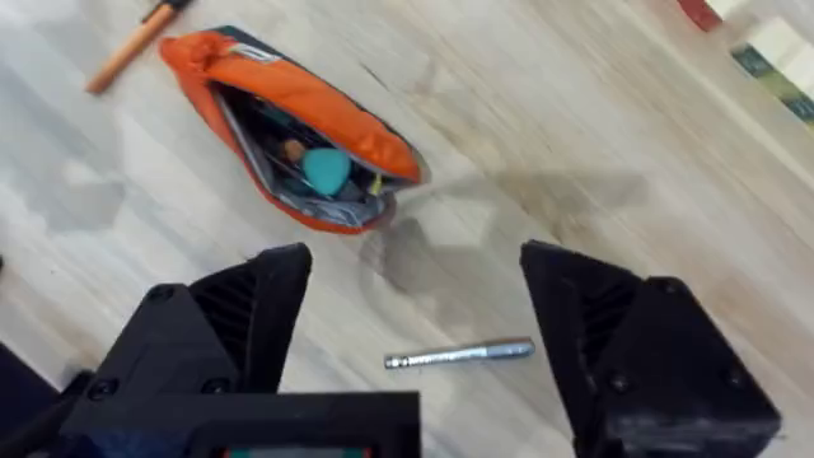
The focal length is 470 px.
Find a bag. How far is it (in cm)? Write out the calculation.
Position in the image: (328, 160)
Endpoints: (248, 171), (314, 77)
Size in the image = sqrt((314 - 248)^2 + (171 - 77)^2) = 115 px
True size: about 9.2 cm
Distance = focal length * true size / size in the image = 470 * 9.2 / 115 = 37.6 cm
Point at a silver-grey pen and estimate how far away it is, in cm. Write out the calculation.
Position in the image: (513, 347)
Endpoints: (384, 362), (534, 346)
Size in the image = sqrt((534 - 384)^2 + (362 - 346)^2) = 151 px
True size: about 14.2 cm
Distance = focal length * true size / size in the image = 470 * 14.2 / 151 = 44.2 cm
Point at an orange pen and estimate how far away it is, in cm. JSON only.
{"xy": [117, 62], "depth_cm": 43.0}
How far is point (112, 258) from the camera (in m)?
0.46
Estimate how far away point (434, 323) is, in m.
0.44
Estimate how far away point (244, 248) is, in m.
0.45
